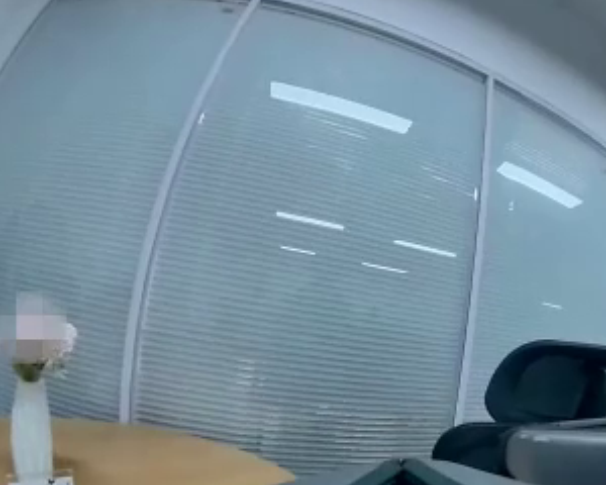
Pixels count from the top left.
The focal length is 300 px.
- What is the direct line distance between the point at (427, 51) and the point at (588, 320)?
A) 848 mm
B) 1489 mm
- B)
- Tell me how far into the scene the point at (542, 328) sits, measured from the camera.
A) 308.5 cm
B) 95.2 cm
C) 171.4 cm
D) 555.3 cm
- B)
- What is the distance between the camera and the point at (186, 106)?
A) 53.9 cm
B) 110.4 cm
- B)
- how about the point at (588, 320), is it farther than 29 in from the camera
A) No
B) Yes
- B)
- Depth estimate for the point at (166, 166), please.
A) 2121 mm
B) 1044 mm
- B)
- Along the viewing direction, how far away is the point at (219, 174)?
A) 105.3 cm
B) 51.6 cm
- A)
